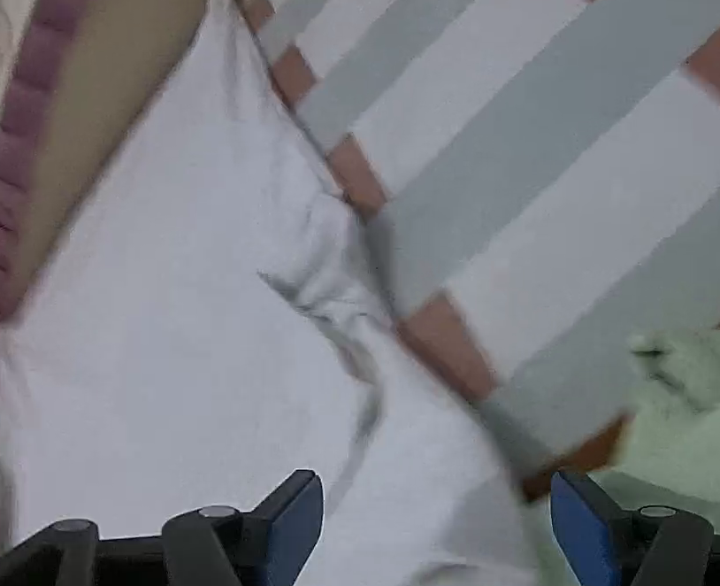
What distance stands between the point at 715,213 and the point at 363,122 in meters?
0.21

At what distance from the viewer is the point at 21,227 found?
68.6 centimetres

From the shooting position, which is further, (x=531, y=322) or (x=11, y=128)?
(x=11, y=128)

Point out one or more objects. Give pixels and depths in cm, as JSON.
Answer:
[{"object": "purple frill", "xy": [37, 66], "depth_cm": 56.5}, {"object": "striped blanket", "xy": [552, 146], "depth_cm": 26.5}]

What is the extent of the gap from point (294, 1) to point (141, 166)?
21.3 cm

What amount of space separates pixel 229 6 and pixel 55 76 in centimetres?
19.0

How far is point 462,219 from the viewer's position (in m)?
0.29

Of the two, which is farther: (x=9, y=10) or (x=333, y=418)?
(x=9, y=10)

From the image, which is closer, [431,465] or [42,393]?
[431,465]

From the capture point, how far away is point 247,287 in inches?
15.25

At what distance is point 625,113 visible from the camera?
24.3cm

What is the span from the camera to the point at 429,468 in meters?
0.24

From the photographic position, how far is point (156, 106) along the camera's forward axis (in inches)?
24.66

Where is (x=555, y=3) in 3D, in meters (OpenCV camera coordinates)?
(0.092, -0.143, 0.291)

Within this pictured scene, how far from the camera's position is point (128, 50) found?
23.55 inches

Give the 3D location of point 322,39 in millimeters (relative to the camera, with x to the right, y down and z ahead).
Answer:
(-29, -176, 435)

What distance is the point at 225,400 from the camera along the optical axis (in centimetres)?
36.3

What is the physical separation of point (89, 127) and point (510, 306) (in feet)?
1.79
